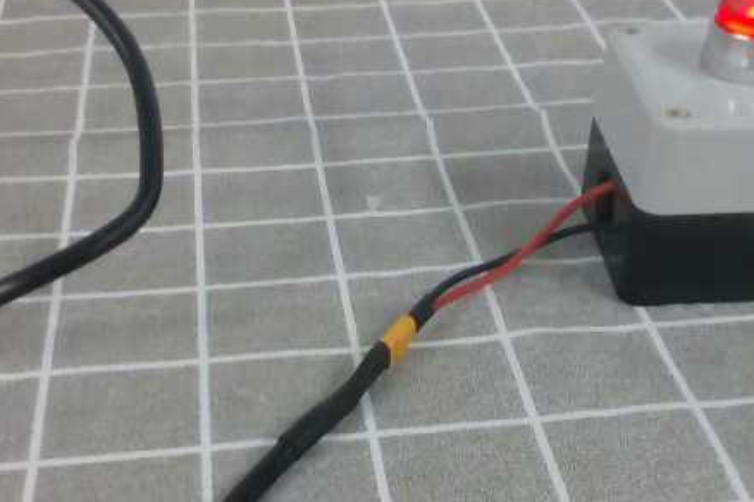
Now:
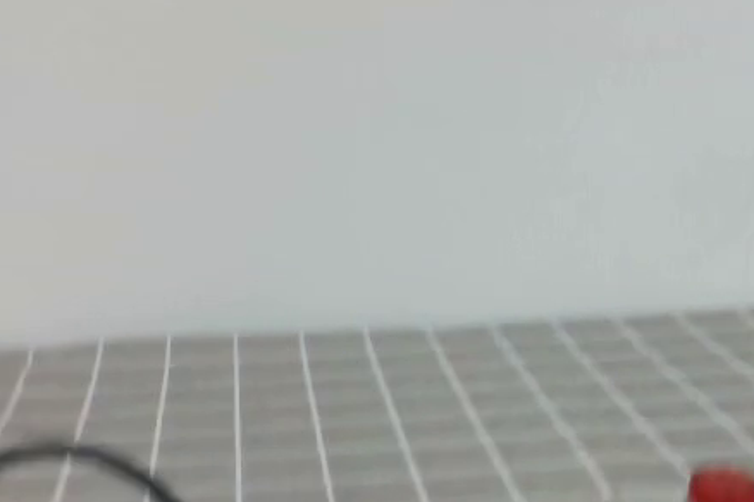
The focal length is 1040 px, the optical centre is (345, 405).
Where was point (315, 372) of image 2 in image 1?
out of view
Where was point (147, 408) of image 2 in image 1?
out of view
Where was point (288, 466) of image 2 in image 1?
[250, 23]
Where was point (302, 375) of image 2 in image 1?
out of view
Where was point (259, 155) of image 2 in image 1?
out of view
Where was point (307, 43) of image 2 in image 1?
out of view
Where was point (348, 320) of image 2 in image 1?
out of view
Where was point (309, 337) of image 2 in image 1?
out of view
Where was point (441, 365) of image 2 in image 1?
out of view
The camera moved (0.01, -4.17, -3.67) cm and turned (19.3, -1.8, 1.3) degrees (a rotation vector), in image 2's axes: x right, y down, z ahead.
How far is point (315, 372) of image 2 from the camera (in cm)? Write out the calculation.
In image 1: out of view, so can't triangulate
Depth ~ 73.6 cm
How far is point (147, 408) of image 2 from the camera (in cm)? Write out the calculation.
In image 1: out of view, so can't triangulate
Depth ~ 68.7 cm
